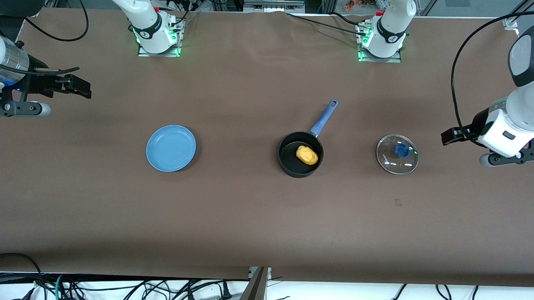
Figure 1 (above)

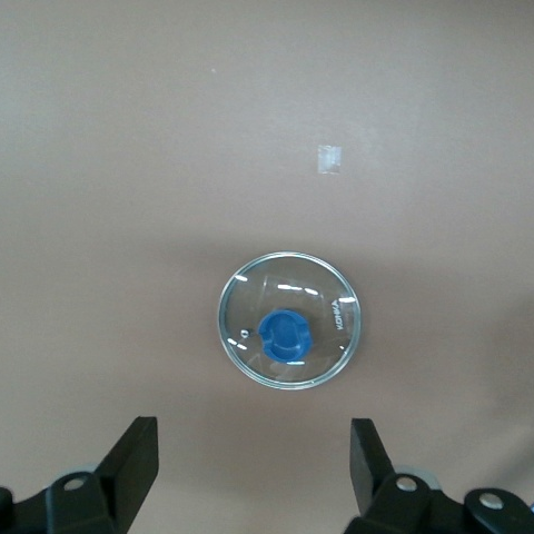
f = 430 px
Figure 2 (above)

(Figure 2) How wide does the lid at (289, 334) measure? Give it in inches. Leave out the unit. 6.7
